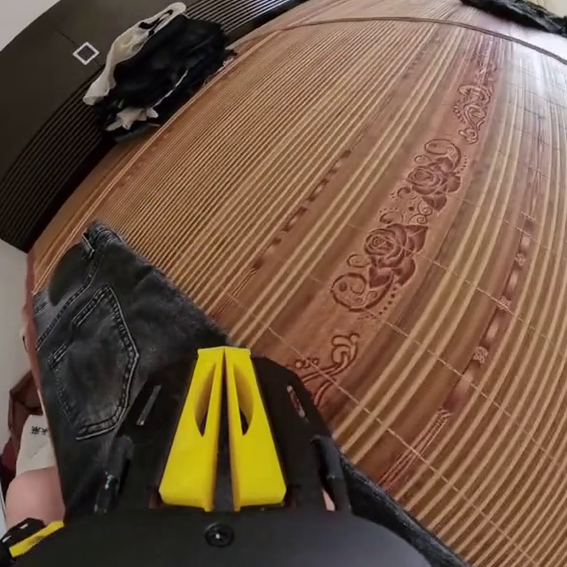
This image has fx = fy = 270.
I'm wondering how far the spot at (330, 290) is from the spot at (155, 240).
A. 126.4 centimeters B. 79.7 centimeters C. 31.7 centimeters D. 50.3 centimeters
C
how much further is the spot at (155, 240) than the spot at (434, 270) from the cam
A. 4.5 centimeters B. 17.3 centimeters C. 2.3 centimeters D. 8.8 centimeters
B
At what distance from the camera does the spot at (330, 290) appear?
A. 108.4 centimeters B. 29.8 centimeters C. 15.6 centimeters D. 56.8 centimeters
B
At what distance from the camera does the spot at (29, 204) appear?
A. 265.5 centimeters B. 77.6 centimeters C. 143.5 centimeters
B
